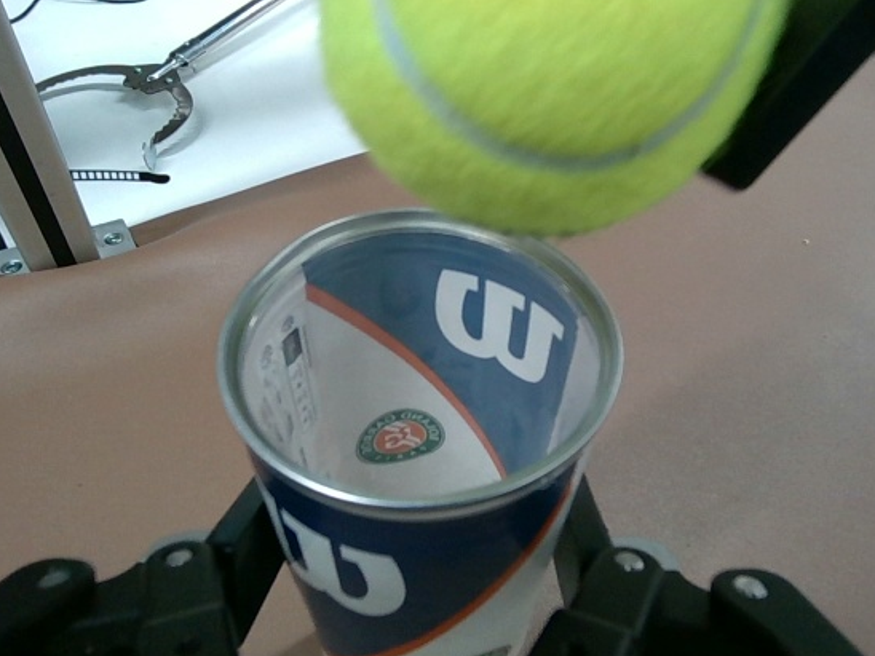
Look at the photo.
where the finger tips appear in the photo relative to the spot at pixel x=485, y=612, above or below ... above
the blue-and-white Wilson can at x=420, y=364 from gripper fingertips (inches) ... 1.7
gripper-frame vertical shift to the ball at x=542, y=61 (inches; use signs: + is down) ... -3.8
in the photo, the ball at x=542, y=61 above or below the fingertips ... above
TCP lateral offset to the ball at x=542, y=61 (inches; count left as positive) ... -0.8
